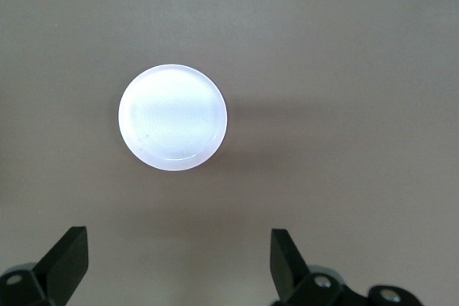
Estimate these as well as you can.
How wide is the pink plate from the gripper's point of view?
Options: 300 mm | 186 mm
186 mm
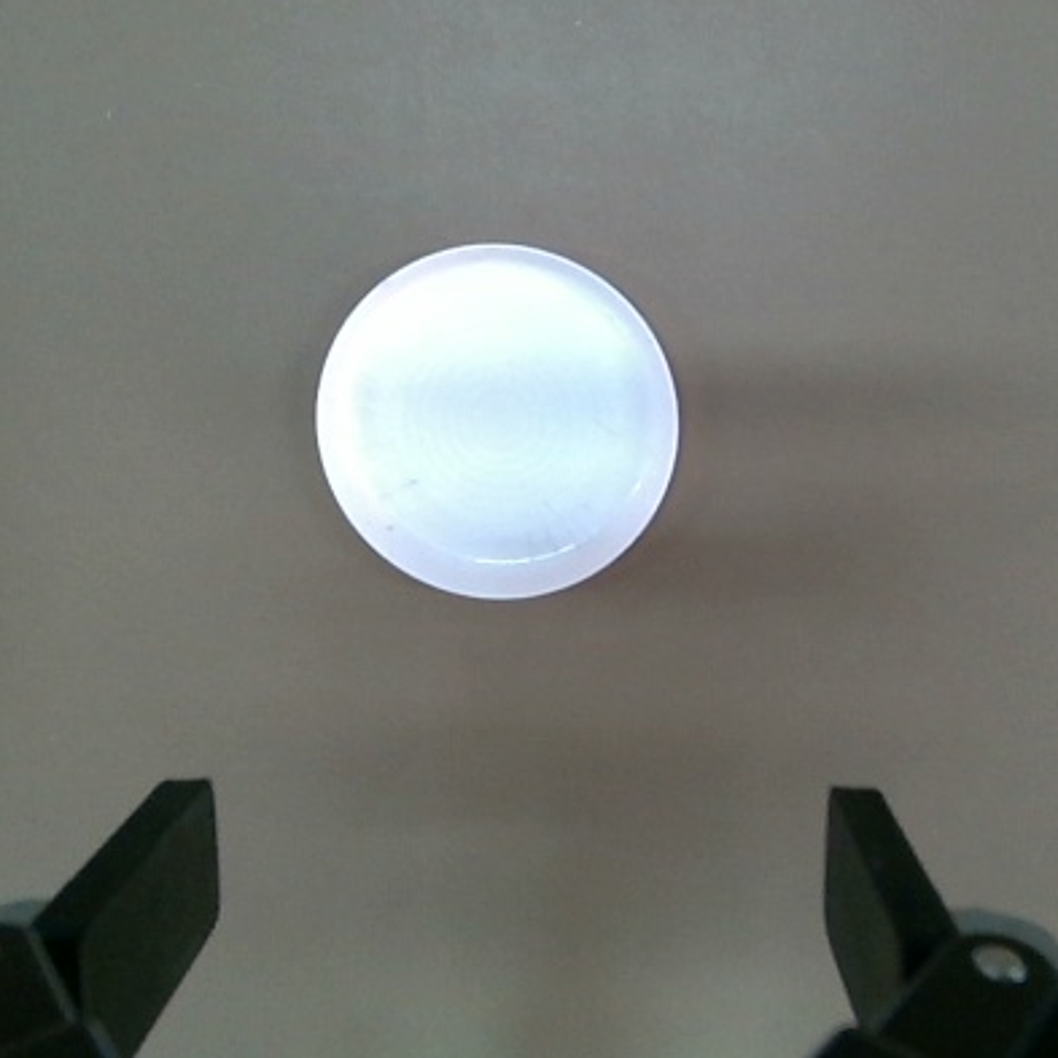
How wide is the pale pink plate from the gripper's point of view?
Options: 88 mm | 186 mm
186 mm
